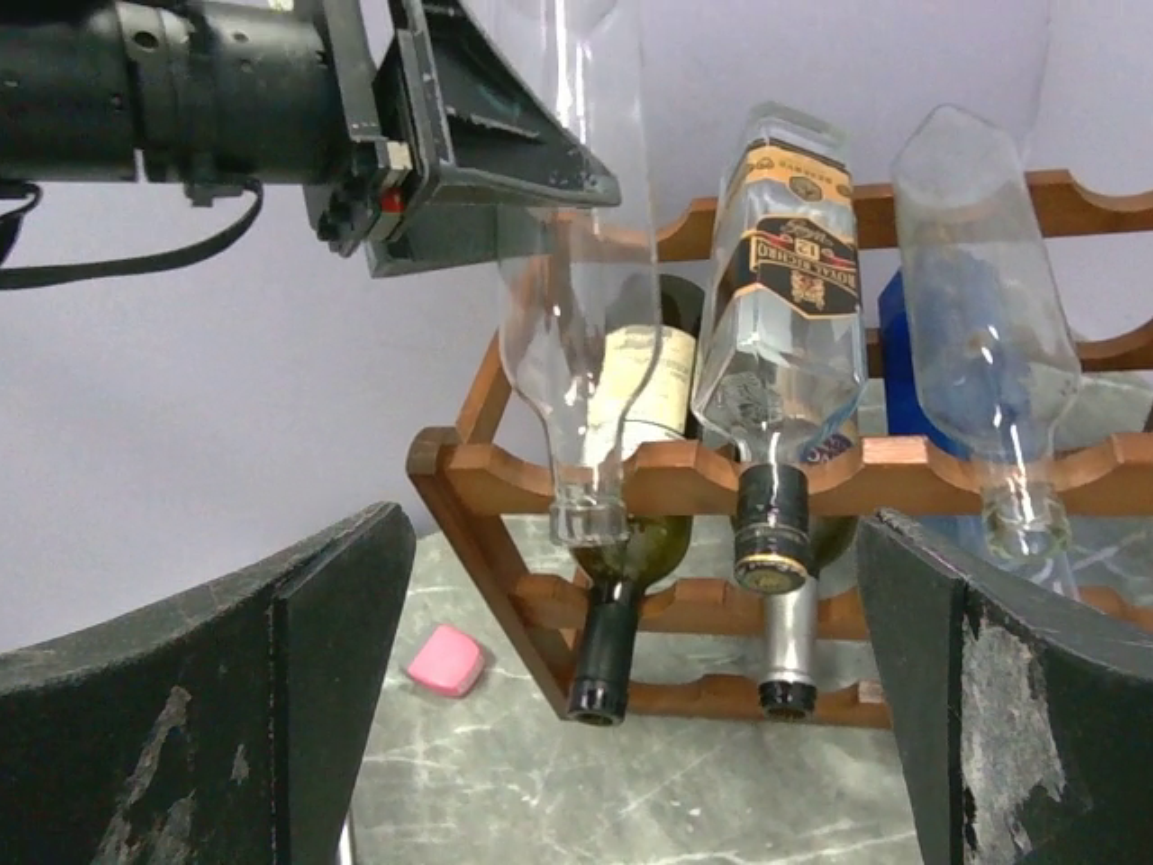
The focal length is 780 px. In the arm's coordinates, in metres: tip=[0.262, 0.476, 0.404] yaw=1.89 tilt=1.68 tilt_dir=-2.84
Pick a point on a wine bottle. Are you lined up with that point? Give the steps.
Wine bottle: at (789, 692)
Going straight down, the gripper lands: below the image
Error right in the image ≈ 0.029 m
Error up in the image ≈ 0.088 m
Image right, in the arm's axes = (cos(yaw), sin(yaw)) = (cos(1.89), sin(1.89)) = (-0.314, 0.949)
Image up, in the arm's axes = (-sin(yaw), cos(yaw)) = (-0.949, -0.314)
Move = error right × image right + error up × image up = 0.029 × (-0.314, 0.949) + 0.088 × (-0.949, -0.314) = (-0.093, 0.000) m
Target = tip + move = (0.262, 0.476) + (-0.093, 0.000) = (0.169, 0.476) m
Length of the move = √((-0.093)² + 0.000²) = 0.093 m
Lined up (within 0.02 m)? 0.093 ≥ 0.02, so no
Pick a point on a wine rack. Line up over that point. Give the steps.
Wine rack: at (1139, 476)
Going straight down, the gripper lands: below the image
Error right in the image ≈ 0.172 m
Error up in the image ≈ 0.112 m
Image right, in the arm's axes = (cos(yaw), sin(yaw)) = (cos(1.89), sin(1.89)) = (-0.314, 0.949)
Image up, in the arm's axes = (-sin(yaw), cos(yaw)) = (-0.949, -0.314)
Move = error right × image right + error up × image up = 0.172 × (-0.314, 0.949) + 0.112 × (-0.949, -0.314) = (-0.160, 0.128) m
Target = tip + move = (0.262, 0.476) + (-0.160, 0.128) = (0.102, 0.604) m
Length of the move = √((-0.160)² + 0.128²) = 0.205 m
Lined up to begin with (within 0.02 m)? 0.205 ≥ 0.02, so no
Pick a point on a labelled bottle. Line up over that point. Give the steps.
Labelled bottle: at (784, 332)
Going straight down, the gripper lands: below the image
Error right in the image ≈ 0.043 m
Error up in the image ≈ 0.178 m
Image right, in the arm's axes = (cos(yaw), sin(yaw)) = (cos(1.89), sin(1.89)) = (-0.314, 0.949)
Image up, in the arm's axes = (-sin(yaw), cos(yaw)) = (-0.949, -0.314)
Move = error right × image right + error up × image up = 0.043 × (-0.314, 0.949) + 0.178 × (-0.949, -0.314) = (-0.182, -0.015) m
Target = tip + move = (0.262, 0.476) + (-0.182, -0.015) = (0.080, 0.461) m
Length of the move = √((-0.182)² + (-0.015)²) = 0.183 m
Lined up to begin with (within 0.02 m)? 0.183 ≥ 0.02, so no
